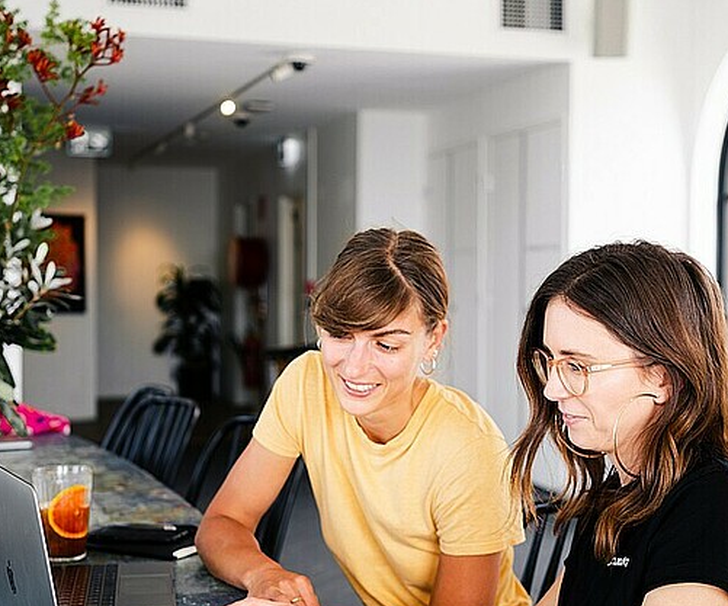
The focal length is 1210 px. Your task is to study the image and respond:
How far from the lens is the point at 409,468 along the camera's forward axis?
2149 millimetres

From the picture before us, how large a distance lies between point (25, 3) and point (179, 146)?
5.98 metres

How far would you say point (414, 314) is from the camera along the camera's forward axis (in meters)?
2.11

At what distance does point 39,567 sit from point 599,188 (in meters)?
5.55

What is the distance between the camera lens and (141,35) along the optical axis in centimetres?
587

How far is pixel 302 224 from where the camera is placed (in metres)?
10.4

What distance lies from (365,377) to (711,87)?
4.93 metres

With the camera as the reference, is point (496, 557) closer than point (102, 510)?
Yes

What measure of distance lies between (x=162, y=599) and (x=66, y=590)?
0.58ft

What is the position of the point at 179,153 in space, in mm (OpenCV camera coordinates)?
(-1877, -1522, 12329)

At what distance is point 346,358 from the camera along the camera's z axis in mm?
2119

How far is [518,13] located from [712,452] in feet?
16.9

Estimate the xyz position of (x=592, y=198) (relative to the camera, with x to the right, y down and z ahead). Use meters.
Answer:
(1.25, -0.57, 6.58)

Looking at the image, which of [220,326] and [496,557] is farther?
[220,326]

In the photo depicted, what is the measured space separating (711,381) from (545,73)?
541 cm

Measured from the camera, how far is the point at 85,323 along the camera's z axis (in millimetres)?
11419

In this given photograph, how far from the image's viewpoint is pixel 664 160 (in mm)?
6718

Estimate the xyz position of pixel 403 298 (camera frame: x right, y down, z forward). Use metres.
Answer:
(0.07, -0.01, 2.09)

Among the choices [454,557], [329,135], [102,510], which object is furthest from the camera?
[329,135]

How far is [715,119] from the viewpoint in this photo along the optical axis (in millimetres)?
6603

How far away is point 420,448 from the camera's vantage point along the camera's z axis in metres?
2.16

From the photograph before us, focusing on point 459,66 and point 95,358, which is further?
point 95,358

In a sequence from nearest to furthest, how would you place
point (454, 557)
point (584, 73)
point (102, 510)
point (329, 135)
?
1. point (454, 557)
2. point (102, 510)
3. point (584, 73)
4. point (329, 135)
